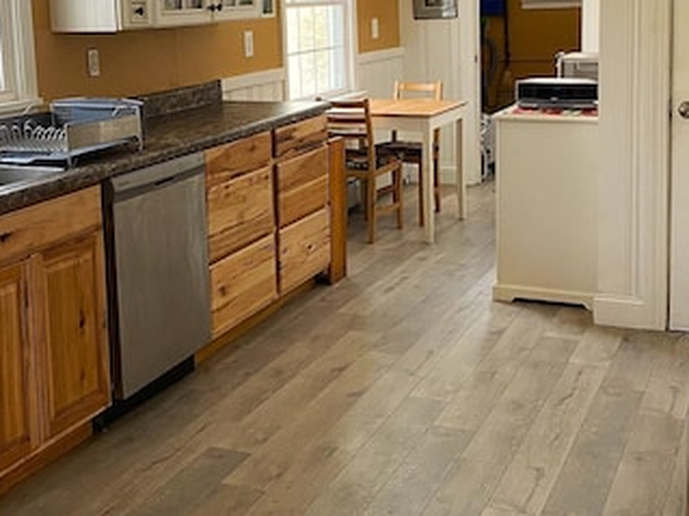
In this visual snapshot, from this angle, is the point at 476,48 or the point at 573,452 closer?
the point at 573,452

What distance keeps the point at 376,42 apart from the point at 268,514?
4.66m

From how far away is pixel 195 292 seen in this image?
389cm

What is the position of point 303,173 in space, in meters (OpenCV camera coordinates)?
(-0.18, -0.37, 4.74)

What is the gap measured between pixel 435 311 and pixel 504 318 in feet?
0.99

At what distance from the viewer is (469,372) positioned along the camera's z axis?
4.00 meters

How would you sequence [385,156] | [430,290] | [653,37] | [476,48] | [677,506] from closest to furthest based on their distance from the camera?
[677,506] → [653,37] → [430,290] → [385,156] → [476,48]

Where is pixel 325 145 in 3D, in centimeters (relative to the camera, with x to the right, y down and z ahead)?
(-9, -52, 493)

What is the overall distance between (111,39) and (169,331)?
130 cm

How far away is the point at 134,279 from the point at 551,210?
197cm

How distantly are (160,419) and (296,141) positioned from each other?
150cm

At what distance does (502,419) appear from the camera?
3576 mm

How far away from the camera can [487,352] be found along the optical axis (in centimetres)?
420

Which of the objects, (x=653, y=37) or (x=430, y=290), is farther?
(x=430, y=290)

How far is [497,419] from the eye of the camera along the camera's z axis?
3576mm

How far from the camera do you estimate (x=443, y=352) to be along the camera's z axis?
420 cm

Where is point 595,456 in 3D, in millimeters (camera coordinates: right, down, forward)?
(748, 589, 3303)

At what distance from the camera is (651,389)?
3.81m

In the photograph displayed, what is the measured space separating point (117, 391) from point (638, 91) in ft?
7.55

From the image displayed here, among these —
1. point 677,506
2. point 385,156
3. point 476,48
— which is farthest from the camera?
point 476,48

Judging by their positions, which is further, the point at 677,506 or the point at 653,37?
the point at 653,37

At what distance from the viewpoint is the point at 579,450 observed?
3.35m

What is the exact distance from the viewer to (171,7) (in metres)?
4.20
